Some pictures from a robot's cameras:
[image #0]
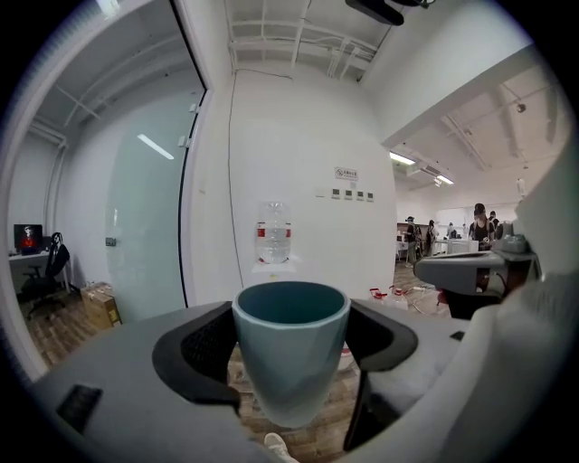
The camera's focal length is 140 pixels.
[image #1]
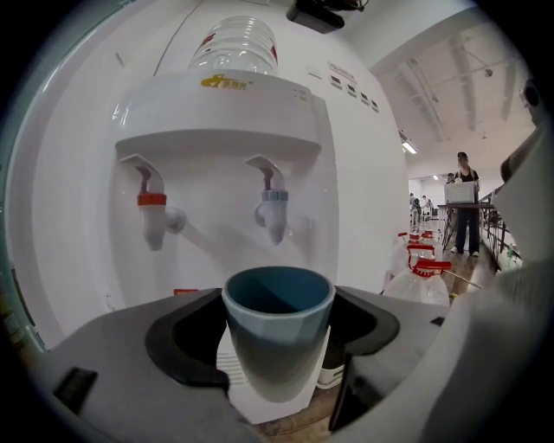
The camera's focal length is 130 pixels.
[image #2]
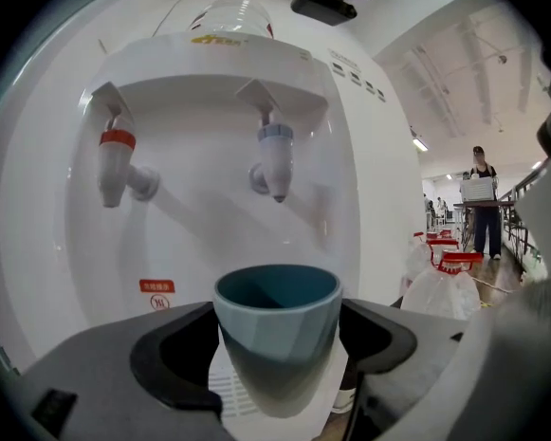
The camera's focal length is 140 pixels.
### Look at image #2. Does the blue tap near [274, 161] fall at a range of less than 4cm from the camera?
No.

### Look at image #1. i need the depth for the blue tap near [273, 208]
11.4cm.

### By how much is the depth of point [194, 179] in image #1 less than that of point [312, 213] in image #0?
107.3cm.

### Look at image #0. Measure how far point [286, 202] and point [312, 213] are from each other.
25.7cm.

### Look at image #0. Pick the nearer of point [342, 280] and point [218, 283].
Point [218, 283].

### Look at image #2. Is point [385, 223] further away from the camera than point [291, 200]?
Yes.

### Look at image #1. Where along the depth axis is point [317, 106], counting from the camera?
14.7cm.

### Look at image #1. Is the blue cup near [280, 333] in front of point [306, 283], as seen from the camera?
Yes.

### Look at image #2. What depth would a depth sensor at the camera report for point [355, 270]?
15.9cm.

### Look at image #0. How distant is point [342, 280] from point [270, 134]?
158.7cm.

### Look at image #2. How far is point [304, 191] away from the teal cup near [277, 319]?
12.4cm.

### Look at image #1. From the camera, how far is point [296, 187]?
17.1cm.

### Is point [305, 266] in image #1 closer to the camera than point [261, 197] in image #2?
No.

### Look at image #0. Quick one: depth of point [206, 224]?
106.0cm.

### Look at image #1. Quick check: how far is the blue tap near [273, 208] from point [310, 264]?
11.1cm.

